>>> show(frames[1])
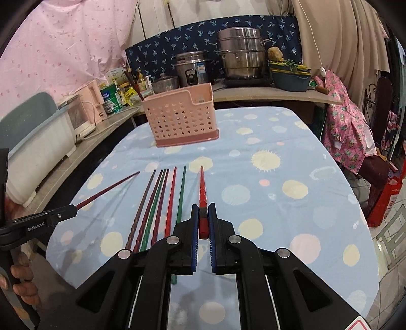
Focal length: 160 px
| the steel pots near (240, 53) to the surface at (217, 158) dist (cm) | 68.0 |
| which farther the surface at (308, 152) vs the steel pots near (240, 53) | steel pots near (240, 53) |
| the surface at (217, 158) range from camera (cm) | 34.4 |
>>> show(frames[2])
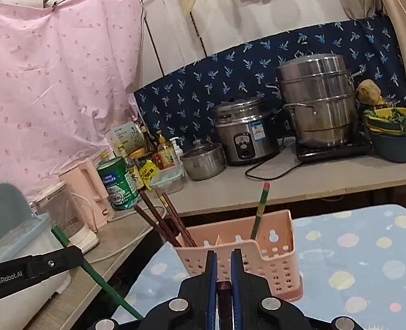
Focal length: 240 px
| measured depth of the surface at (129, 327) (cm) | 6.5 |
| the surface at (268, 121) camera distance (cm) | 93.9 |
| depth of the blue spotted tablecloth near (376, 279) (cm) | 28.2 |
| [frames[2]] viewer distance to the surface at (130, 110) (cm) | 132.8 |
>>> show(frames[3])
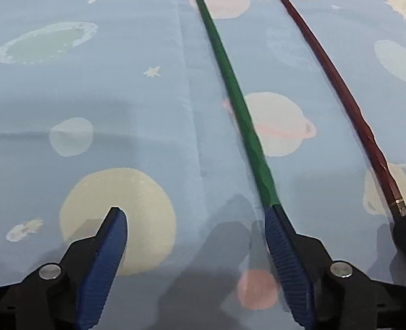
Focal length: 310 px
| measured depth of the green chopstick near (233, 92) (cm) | 16.8 |
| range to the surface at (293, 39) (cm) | 19.4 |
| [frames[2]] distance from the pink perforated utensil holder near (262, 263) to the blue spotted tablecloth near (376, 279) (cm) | 21.0 |
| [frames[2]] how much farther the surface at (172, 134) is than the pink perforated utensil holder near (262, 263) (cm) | 108.5 |
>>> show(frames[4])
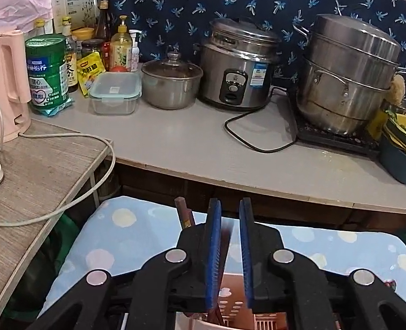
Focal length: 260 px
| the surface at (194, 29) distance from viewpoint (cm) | 92.4 |
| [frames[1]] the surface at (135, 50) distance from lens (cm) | 96.5 |
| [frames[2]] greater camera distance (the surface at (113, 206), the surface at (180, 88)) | surface at (180, 88) |
